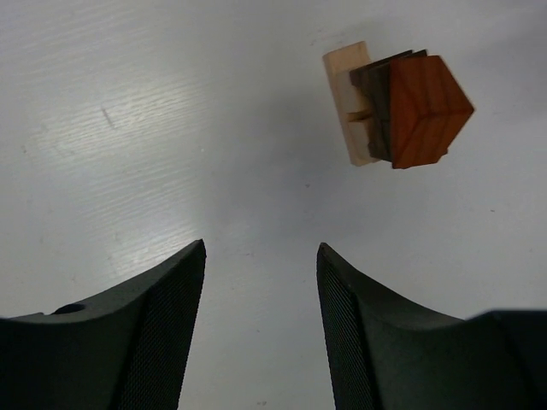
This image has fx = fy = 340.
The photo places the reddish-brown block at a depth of one hundred fifty-seven millimetres.
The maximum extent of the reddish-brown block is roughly fifty-six millimetres.
